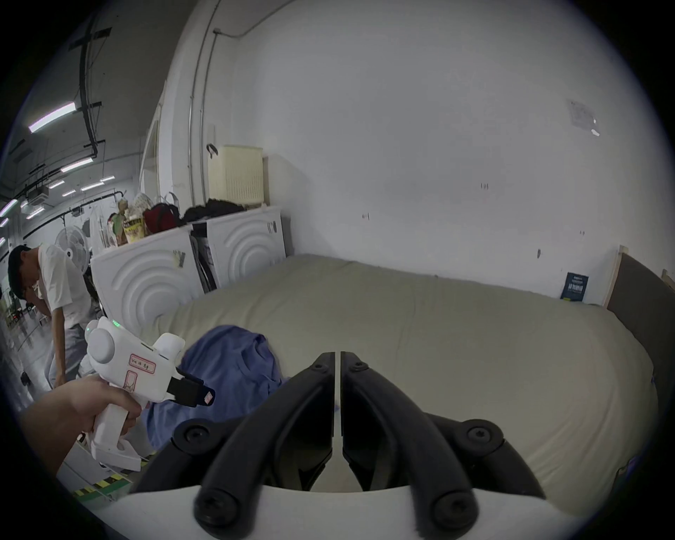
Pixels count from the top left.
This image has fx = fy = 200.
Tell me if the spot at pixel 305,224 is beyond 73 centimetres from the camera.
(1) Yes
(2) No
(1)
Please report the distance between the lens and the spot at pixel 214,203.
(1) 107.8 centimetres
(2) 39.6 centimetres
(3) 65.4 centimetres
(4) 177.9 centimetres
(1)
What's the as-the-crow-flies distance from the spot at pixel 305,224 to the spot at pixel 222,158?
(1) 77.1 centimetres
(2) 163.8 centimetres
(1)
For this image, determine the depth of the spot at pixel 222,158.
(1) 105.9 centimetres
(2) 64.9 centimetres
(1)
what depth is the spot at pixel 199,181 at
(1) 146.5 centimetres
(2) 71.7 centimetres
(1)
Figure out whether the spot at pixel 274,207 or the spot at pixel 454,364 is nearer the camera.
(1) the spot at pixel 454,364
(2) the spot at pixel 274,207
(1)
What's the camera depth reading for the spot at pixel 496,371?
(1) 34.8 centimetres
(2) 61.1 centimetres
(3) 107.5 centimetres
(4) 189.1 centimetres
(1)
